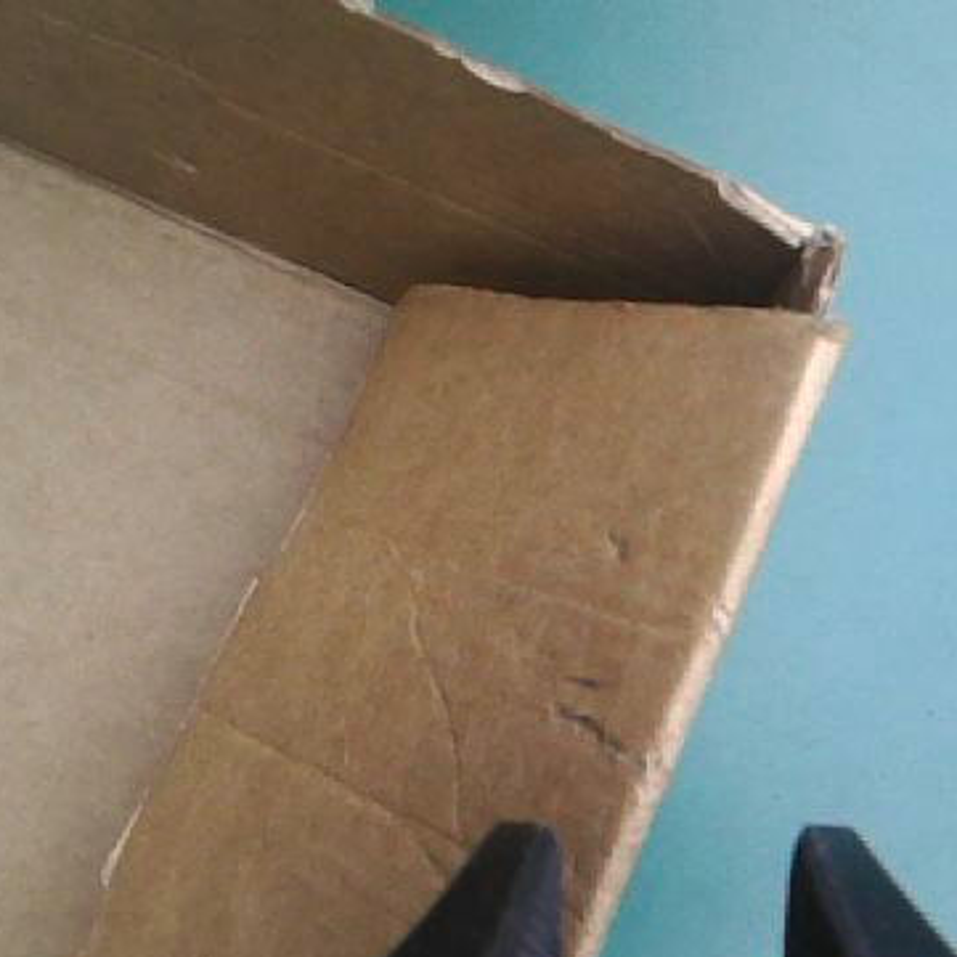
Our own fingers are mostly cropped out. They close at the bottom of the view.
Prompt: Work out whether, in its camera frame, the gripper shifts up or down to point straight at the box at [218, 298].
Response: up

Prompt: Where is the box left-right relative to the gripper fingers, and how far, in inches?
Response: 3.7 inches to the left

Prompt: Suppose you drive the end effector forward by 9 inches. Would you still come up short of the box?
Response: nope

